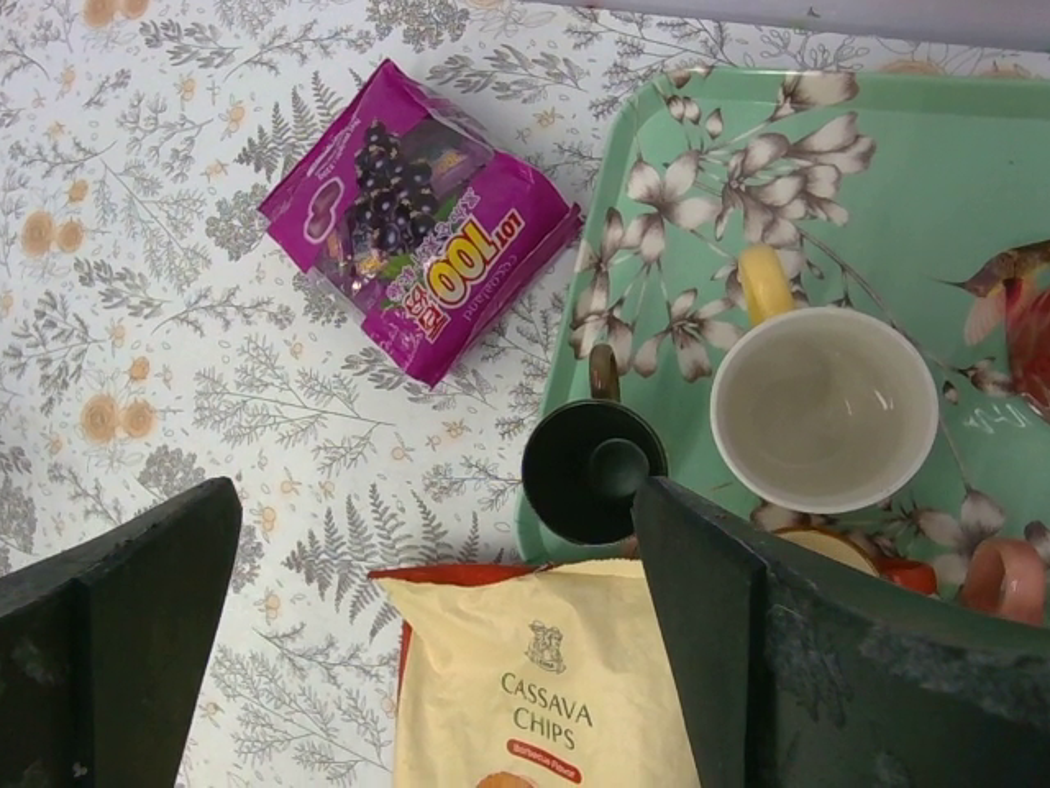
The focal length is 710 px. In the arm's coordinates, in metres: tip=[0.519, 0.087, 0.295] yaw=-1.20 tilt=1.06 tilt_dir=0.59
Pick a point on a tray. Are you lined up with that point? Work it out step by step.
Tray: at (967, 160)
Going straight down, the gripper lands at: (613, 497)
Offset right in the image: about 0.179 m
Offset up in the image: about 0.165 m
Image right, in the arm's axes = (cos(yaw), sin(yaw)) = (cos(-1.20), sin(-1.20)) = (0.362, -0.932)
Image up, in the arm's axes = (-sin(yaw), cos(yaw)) = (0.932, 0.362)
Move = offset right * image right + offset up * image up = 0.179 * (0.362, -0.932) + 0.165 * (0.932, 0.362) = (0.219, -0.107) m
New position = tip + move = (0.519, 0.087) + (0.219, -0.107) = (0.738, -0.020) m
Distance to move = sqrt(0.219^2 + (-0.107)^2) = 0.244 m
Lined up (within 0.02 m)? 0.244 >= 0.02, so no
